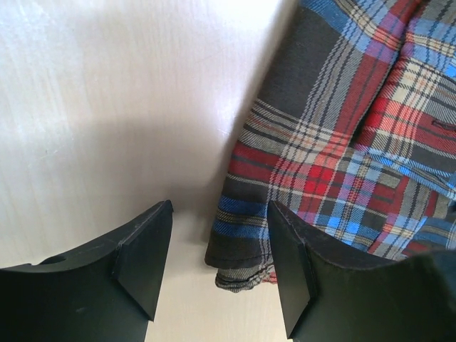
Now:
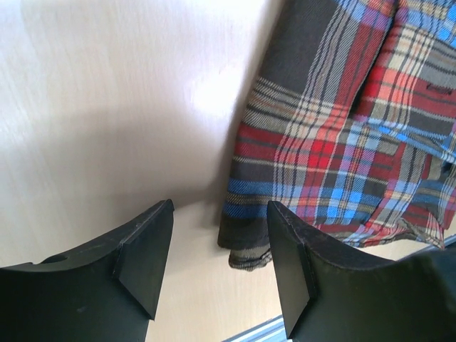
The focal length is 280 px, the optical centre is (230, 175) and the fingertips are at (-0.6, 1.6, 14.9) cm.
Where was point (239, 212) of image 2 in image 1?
[227, 230]
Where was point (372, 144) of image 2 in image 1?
[373, 175]
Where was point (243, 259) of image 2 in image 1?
[229, 279]
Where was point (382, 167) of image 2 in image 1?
[382, 199]
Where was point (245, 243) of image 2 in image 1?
[232, 263]
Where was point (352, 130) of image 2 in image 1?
[353, 158]
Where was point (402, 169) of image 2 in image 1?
[404, 204]
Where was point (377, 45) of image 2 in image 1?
[381, 76]
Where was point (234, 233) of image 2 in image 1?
[221, 251]
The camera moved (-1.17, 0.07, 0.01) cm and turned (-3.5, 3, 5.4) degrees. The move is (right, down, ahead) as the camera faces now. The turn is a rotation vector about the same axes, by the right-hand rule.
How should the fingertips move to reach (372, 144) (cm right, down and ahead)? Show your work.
Same point in image 1: (373, 175)
Lens distortion: small
With the camera's turn undone = (373, 175) rotated by (3.5, -3, -5.4) degrees = (354, 146)
Shift in x = 354 - 372 = -18 px
Pixels from centre = 354 - 230 = 124 px
Depth = (focal length * move right - pixels from centre * move ahead) / shift = (280 * (-1.17) - 124 * 0.01) / (-18) = (-327.6 - 1.24) / (-18) = -328.84 / (-18) = 18.3 cm
Right of the camera = (x - centre x) * depth / focal length = (372 - 230) * 18.3 / 280 = 9.3 cm
Down from the camera = (y - centre y) * depth / focal length = (144 - 175) * 18.3 / 280 = -2.0 cm
Offset = (right, down, depth) - fingertips = (9.3, -2.0, 18.3) - (-0.6, 1.6, 14.9) = (9.9, -3.6, 3.4) cm
Is that point where the fingertips would close? no
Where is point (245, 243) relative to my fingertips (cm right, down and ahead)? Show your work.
Same point in image 1: (232, 263)
Lens distortion: small
With the camera's turn undone = (232, 263) rotated by (3.5, -3, -5.4) degrees = (225, 245)
Shift in x = 225 - 245 = -20 px
Pixels from centre = 225 - 230 = -5 px
Depth = (focal length * move right - pixels from centre * move ahead) / shift = (280 * (-1.17) - (-5) * 0.01) / (-20) = (-327.6 - (-0.05)) / (-20) = -327.55 / (-20) = 16.4 cm
Right of the camera = (x - centre x) * depth / focal length = (245 - 230) * 16.4 / 280 = 0.9 cm
Down from the camera = (y - centre y) * depth / focal length = (243 - 175) * 16.4 / 280 = 4.0 cm
Offset = (right, down, depth) - fingertips = (0.9, 4.0, 16.4) - (-0.6, 1.6, 14.9) = (1.5, 2.4, 1.5) cm
Is that point where the fingertips would close? no
